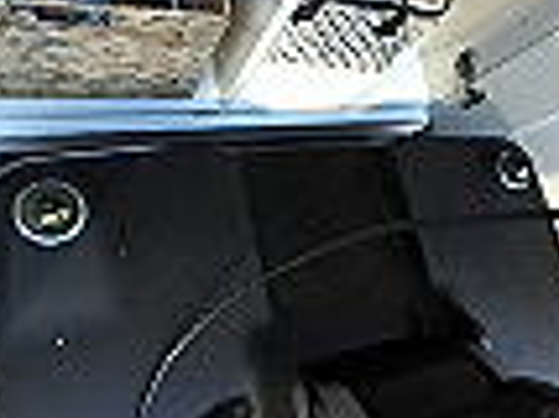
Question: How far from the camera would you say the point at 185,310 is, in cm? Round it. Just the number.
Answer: 41

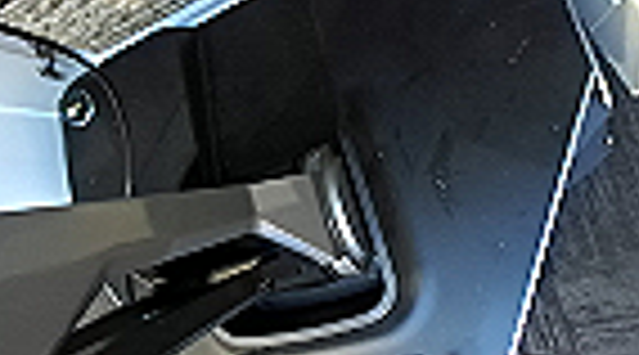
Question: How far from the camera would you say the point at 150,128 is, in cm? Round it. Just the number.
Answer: 52

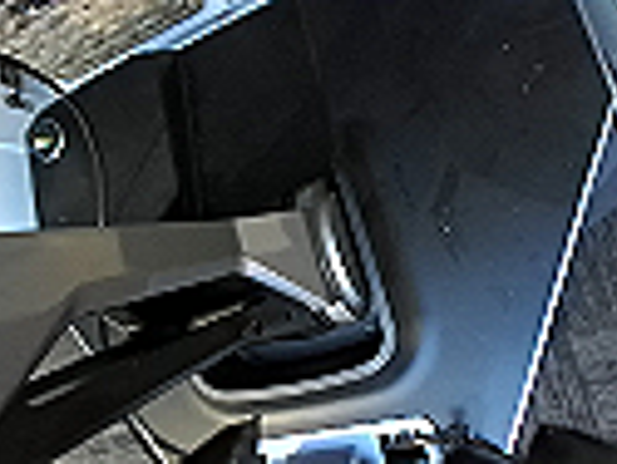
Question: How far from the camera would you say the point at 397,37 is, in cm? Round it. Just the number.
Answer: 41

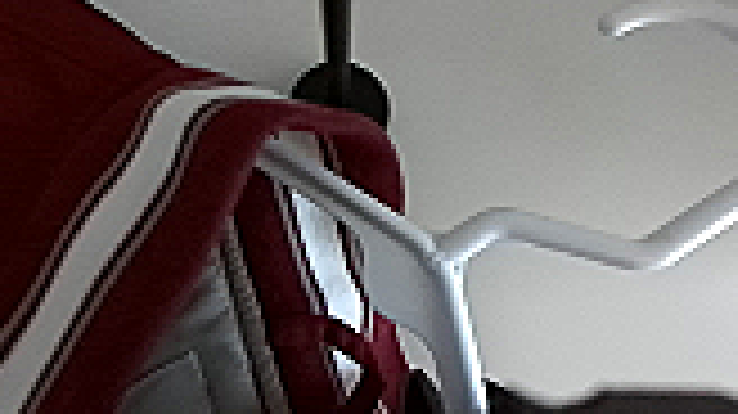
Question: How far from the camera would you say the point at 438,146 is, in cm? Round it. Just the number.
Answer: 18

